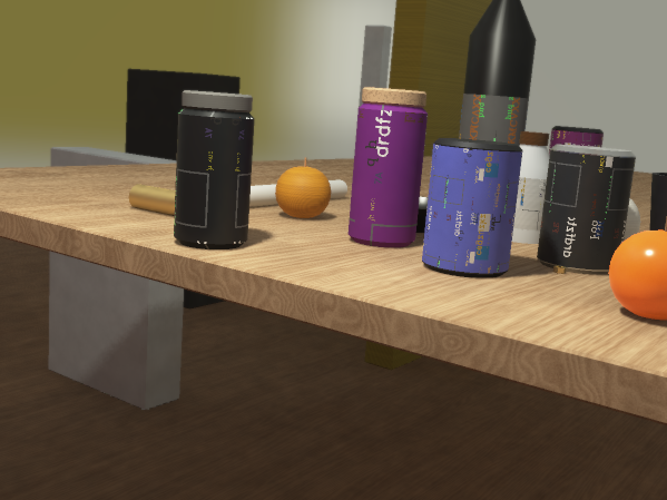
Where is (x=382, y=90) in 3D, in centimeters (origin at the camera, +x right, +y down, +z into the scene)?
(4.5, -14.7, 74.8)

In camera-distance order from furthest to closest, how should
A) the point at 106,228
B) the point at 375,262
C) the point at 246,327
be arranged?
the point at 246,327
the point at 106,228
the point at 375,262

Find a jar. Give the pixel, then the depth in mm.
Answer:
(388, 167), 755 mm

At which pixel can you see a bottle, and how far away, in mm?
[498, 71], 1059 mm

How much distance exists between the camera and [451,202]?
0.66 m

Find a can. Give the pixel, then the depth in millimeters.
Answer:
[585, 207], 709 millimeters

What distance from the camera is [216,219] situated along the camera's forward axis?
2.267 feet

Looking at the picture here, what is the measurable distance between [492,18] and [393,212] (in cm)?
43.0

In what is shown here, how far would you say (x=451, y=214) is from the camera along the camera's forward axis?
66.1 cm

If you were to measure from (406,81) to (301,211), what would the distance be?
1.60 meters

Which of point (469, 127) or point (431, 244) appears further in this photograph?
point (469, 127)

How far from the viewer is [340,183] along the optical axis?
110.7 centimetres

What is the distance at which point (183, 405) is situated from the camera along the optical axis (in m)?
2.14

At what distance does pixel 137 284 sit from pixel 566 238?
59.41 inches

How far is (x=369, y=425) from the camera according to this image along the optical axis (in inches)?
82.91

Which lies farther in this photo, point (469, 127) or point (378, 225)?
point (469, 127)

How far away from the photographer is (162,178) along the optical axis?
1.20 metres

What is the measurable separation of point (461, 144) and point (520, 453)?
152.3 cm

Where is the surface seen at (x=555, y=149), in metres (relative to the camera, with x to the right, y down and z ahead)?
(0.199, -0.090, 0.727)

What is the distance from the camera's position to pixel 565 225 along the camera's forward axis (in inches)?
28.30
